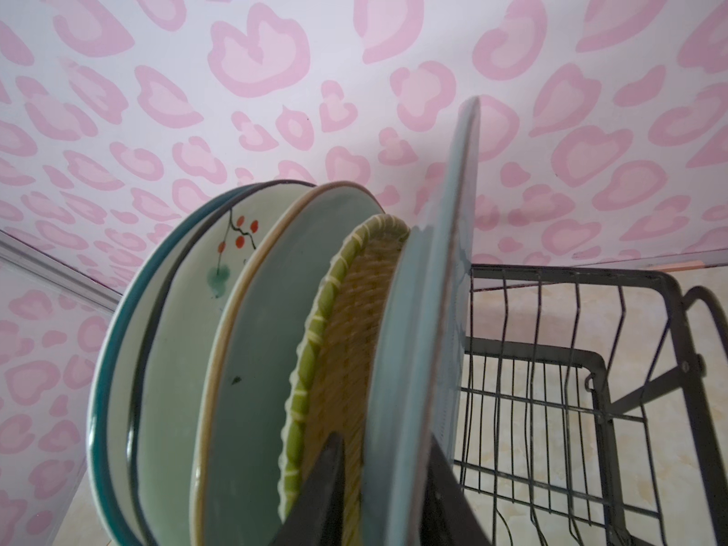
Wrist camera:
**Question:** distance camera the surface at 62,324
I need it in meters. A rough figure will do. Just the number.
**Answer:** 0.64

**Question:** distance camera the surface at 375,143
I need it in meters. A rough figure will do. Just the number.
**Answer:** 0.34

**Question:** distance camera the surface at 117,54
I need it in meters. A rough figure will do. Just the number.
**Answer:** 0.30

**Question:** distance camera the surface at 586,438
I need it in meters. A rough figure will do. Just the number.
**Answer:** 0.35

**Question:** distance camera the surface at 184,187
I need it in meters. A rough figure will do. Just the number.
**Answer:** 0.43

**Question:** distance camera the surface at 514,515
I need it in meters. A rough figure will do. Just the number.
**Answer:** 0.34

